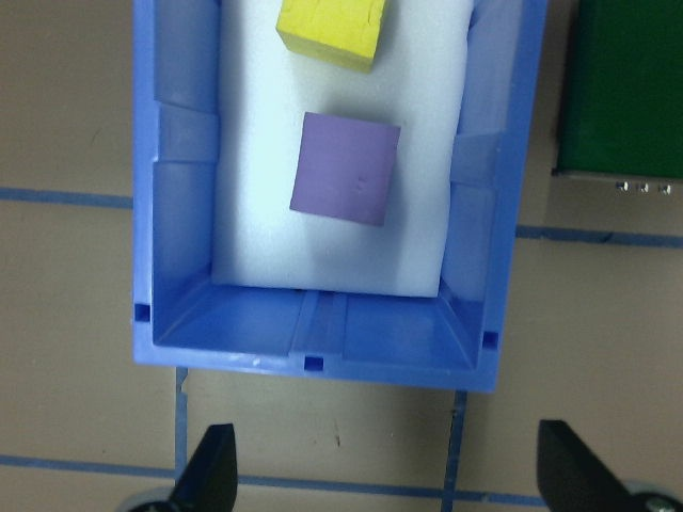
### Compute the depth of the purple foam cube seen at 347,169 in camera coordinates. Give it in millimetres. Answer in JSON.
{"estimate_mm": 292}

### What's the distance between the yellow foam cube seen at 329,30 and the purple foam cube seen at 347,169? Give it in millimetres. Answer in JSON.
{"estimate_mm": 78}

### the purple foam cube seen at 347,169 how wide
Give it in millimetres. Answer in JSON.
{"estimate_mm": 55}

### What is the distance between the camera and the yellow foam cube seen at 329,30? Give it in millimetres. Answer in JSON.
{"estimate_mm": 278}

